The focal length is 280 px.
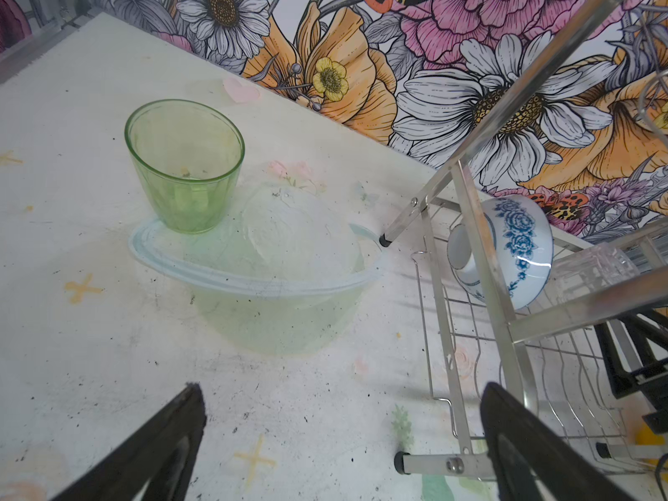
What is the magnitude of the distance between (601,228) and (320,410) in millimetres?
763

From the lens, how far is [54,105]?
0.292 m

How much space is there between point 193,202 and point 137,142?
2.19 inches

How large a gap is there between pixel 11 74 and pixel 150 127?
0.663ft

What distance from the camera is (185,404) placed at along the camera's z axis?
0.281 feet

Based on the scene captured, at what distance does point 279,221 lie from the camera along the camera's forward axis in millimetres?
333

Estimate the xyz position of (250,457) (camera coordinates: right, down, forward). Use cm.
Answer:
(-6.4, 14.9, 22.5)

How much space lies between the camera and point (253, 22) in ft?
1.286

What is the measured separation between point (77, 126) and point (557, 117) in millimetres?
649

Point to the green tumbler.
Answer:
[185, 168]

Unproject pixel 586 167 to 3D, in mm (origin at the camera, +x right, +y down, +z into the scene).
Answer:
(477, -147, 507)

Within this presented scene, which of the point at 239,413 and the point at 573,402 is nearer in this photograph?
the point at 239,413

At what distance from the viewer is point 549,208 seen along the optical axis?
601mm

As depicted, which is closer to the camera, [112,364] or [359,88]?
[112,364]

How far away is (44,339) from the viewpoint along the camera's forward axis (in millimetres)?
211

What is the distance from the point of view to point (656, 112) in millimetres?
417

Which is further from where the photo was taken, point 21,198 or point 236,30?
point 236,30

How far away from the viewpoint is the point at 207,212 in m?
0.257
